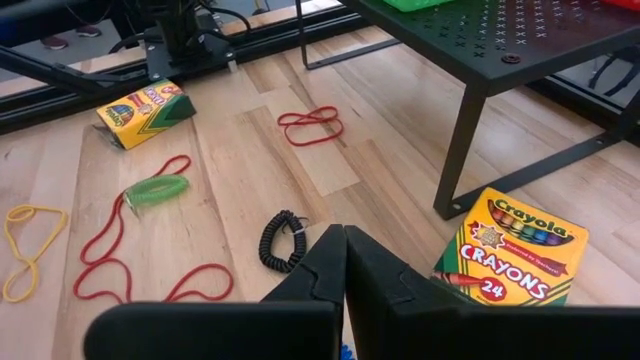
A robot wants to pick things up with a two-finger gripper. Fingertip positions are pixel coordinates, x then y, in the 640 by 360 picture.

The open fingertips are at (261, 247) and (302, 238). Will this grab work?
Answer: No

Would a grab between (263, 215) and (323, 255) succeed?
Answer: Yes

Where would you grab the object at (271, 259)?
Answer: [[245, 255], [317, 230]]

